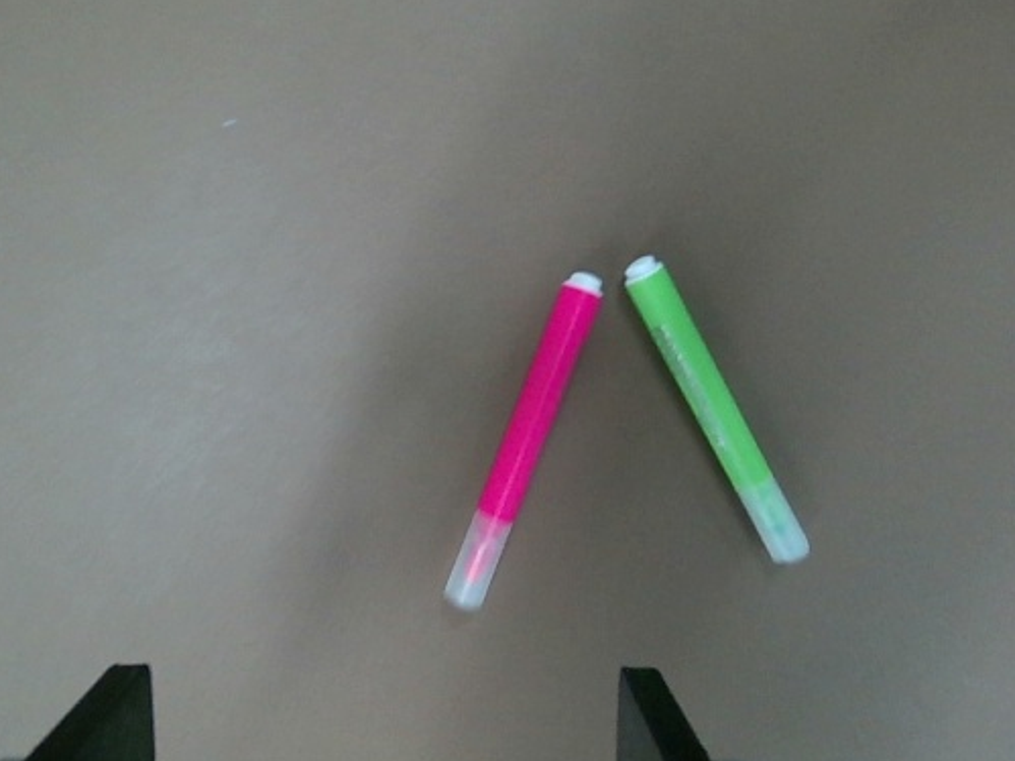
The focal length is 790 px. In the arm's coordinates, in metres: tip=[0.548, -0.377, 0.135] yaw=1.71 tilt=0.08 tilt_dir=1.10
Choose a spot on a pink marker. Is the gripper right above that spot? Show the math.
Pink marker: pixel (578, 302)
Going straight down, the gripper lands at: (388, 502)
Gap right in the picture ≈ 0.071 m
Gap up in the picture ≈ 0.076 m
Picture right, in the arm's axes = (cos(yaw), sin(yaw)) = (cos(1.71), sin(1.71)) = (-0.139, 0.990)
Picture up, in the arm's axes = (-sin(yaw), cos(yaw)) = (-0.990, -0.139)
Move = gap right × picture right + gap up × picture up = 0.071 × (-0.139, 0.990) + 0.076 × (-0.990, -0.139) = (-0.085, 0.060) m
Goal = tip + move = (0.548, -0.377) + (-0.085, 0.060) = (0.463, -0.317) m
Distance to move = √((-0.085)² + 0.060²) = 0.104 m
Lined up (within 0.02 m)? 0.104 ≥ 0.02, so no
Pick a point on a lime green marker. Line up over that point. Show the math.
Lime green marker: pixel (649, 285)
Going straight down, the gripper lands at: (388, 502)
Gap right in the picture ≈ 0.099 m
Gap up in the picture ≈ 0.081 m
Picture right, in the arm's axes = (cos(yaw), sin(yaw)) = (cos(1.71), sin(1.71)) = (-0.139, 0.990)
Picture up, in the arm's axes = (-sin(yaw), cos(yaw)) = (-0.990, -0.139)
Move = gap right × picture right + gap up × picture up = 0.099 × (-0.139, 0.990) + 0.081 × (-0.990, -0.139) = (-0.094, 0.087) m
Goal = tip + move = (0.548, -0.377) + (-0.094, 0.087) = (0.454, -0.290) m
Distance to move = √((-0.094)² + 0.087²) = 0.128 m
Already lined up (within 0.02 m)? 0.128 ≥ 0.02, so no
